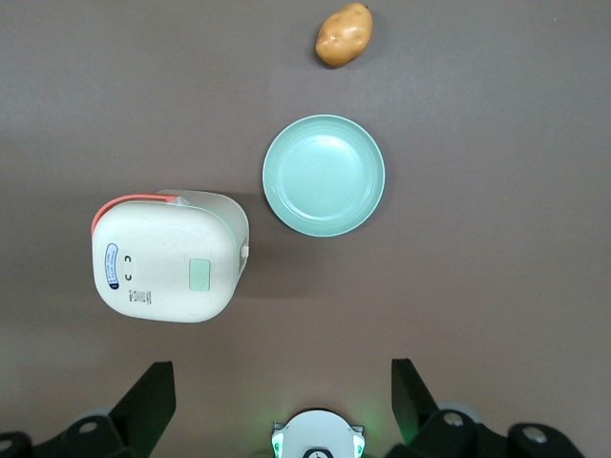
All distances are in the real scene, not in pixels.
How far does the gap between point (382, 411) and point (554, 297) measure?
1.294 ft

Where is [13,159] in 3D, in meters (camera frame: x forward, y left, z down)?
(0.625, 0.507, -0.120)

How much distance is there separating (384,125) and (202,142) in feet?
0.987

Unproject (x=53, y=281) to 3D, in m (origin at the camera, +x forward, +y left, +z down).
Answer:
(0.680, 0.477, 0.096)

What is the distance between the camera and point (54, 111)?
604 mm

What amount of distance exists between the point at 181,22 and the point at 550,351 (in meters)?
0.872

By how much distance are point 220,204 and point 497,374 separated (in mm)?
616

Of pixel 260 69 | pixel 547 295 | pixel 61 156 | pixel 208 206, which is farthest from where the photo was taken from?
pixel 547 295

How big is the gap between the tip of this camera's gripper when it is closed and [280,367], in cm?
60.5

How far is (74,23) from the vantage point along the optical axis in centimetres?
57.0

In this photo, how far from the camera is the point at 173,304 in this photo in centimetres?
48.8

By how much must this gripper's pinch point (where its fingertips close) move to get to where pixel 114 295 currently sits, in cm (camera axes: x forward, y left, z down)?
(33.2, 25.1, 3.4)

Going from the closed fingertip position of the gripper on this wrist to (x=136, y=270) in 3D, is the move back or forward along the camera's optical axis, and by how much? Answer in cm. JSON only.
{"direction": "forward", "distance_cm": 32.1}

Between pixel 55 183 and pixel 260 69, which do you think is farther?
pixel 55 183

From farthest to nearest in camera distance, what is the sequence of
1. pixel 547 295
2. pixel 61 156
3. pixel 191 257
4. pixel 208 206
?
pixel 547 295, pixel 61 156, pixel 208 206, pixel 191 257

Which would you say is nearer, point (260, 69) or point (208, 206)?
point (208, 206)

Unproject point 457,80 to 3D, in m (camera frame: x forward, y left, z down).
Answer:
(0.580, -0.235, -0.237)

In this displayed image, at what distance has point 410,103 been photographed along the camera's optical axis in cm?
59.0

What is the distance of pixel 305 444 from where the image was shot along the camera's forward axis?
0.688 m

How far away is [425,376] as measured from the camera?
2.348 ft

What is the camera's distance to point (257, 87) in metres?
0.589

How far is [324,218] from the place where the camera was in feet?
2.073

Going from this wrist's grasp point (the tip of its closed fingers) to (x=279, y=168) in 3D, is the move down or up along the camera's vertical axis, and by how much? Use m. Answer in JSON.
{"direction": "up", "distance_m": 0.155}

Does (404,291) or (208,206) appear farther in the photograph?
(404,291)

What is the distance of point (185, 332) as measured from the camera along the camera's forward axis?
0.702 meters

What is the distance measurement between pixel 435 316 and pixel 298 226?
308 mm

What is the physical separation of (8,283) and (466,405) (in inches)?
36.01
